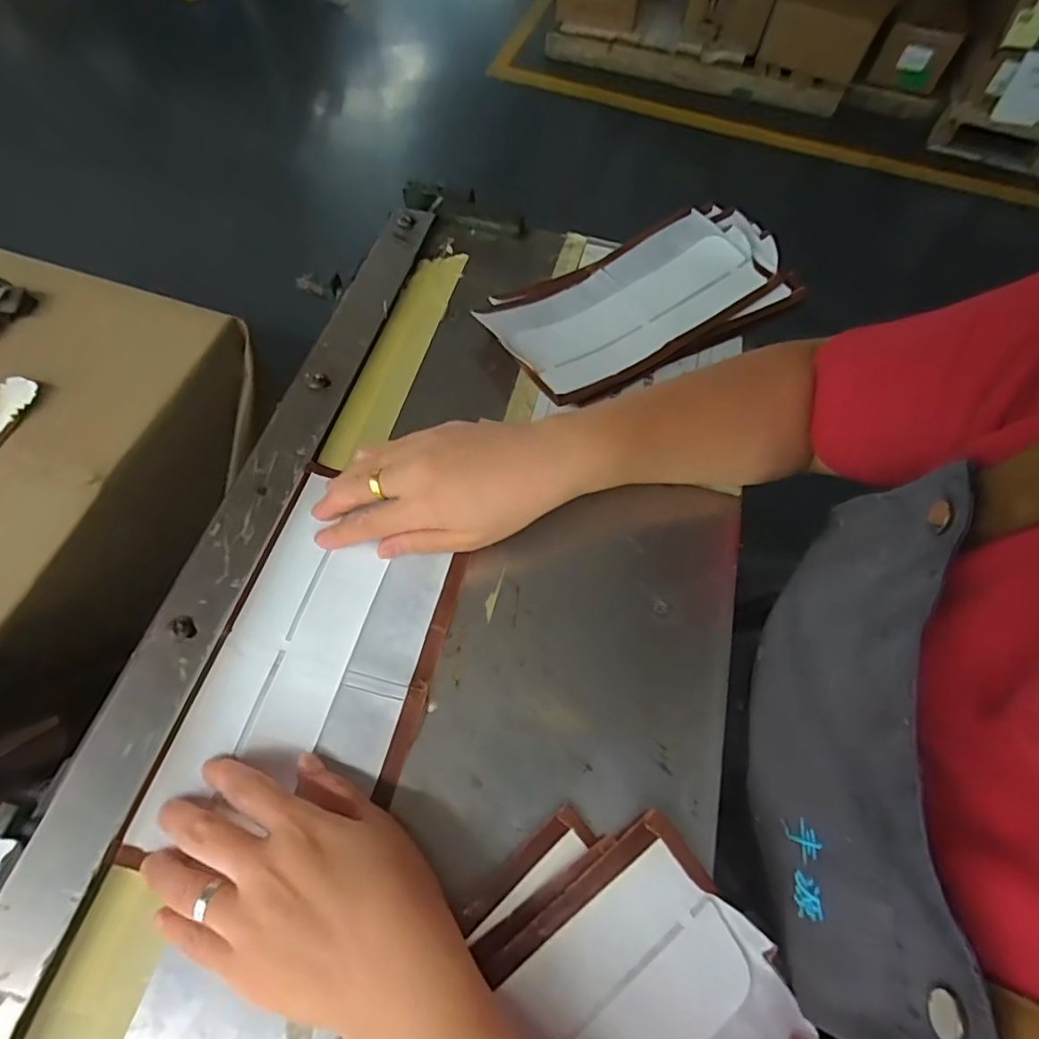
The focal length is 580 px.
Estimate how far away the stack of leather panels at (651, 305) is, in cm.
45.0
